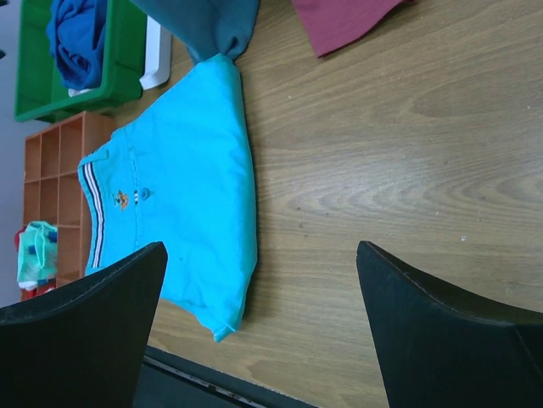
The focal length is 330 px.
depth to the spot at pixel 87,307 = 88 mm
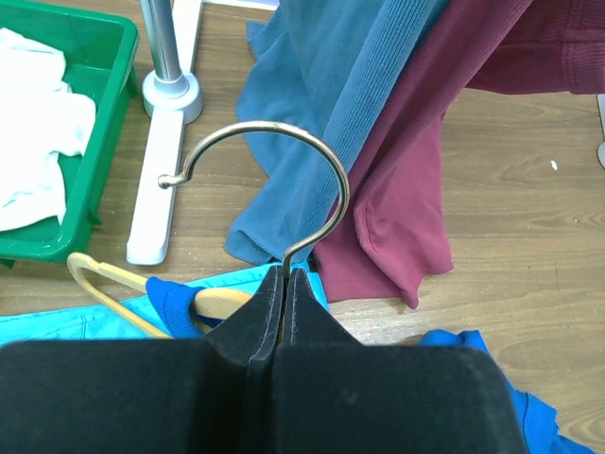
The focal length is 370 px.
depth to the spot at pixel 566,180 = 458 mm
